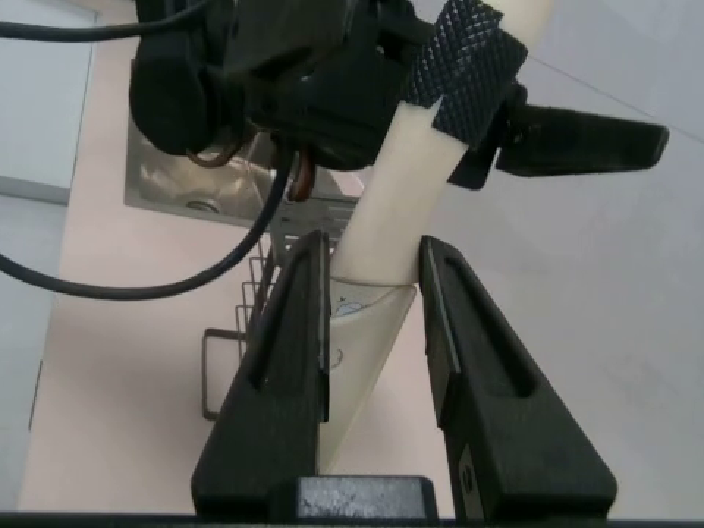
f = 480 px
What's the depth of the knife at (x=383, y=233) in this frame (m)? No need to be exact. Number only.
0.12
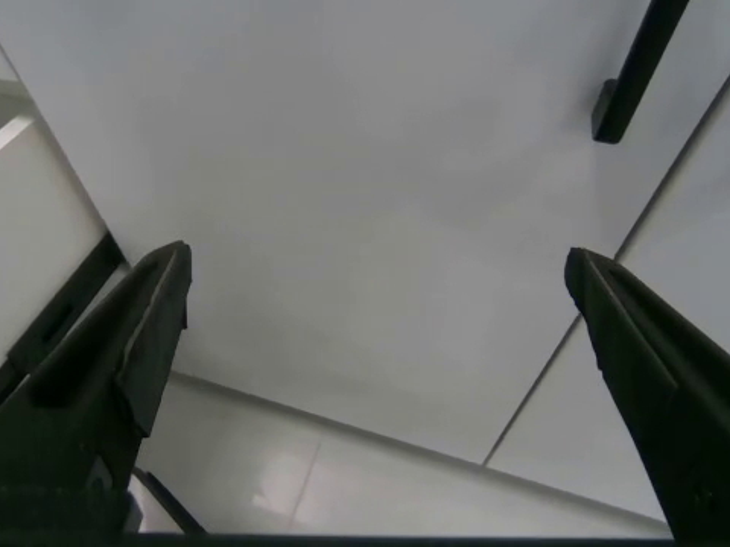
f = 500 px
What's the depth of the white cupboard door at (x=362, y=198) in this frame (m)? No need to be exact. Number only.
0.33
